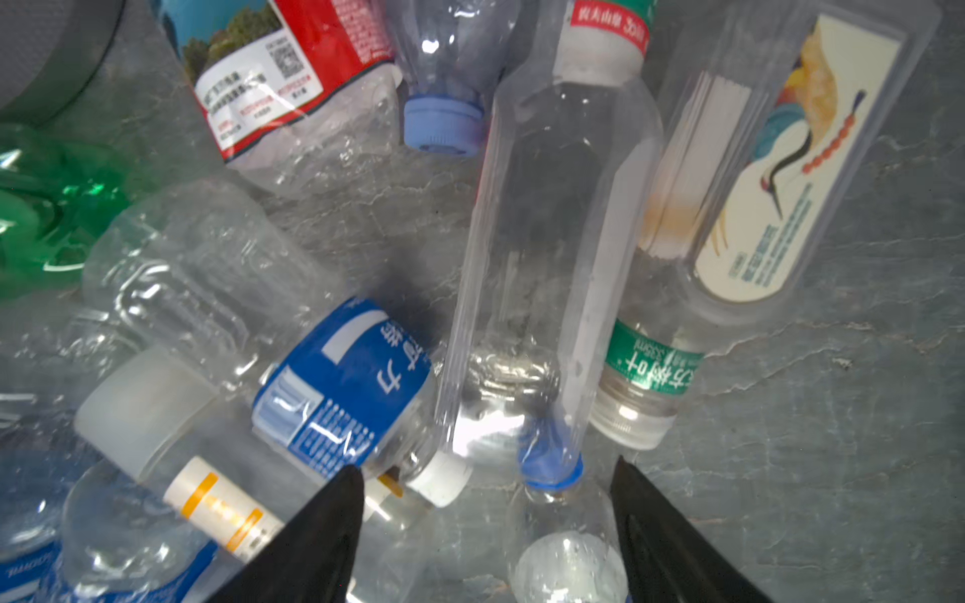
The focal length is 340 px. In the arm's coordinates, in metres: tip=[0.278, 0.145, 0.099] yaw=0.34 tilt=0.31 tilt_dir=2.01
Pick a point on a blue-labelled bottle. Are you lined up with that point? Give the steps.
Blue-labelled bottle: at (335, 381)
Spot straight below the gripper: (492, 366)
Gap right in the image: about -0.057 m
Gap up in the image: about 0.015 m, after correcting for the viewing angle (in raw pixels, the point is below the landing spot)
Image right, in the arm's axes = (cos(yaw), sin(yaw)) = (cos(0.34), sin(0.34)) = (0.943, 0.333)
Image up, in the arm's axes = (-sin(yaw), cos(yaw)) = (-0.333, 0.943)
Move = gap right * image right + gap up * image up = -0.057 * (0.943, 0.333) + 0.015 * (-0.333, 0.943) = (-0.059, -0.005) m
Goal = tip + move = (0.278, 0.145) + (-0.059, -0.005) = (0.219, 0.140) m
Distance to move = sqrt((-0.059)^2 + (-0.005)^2) = 0.059 m
Lined up (within 0.02 m)? 0.059 >= 0.02, so no
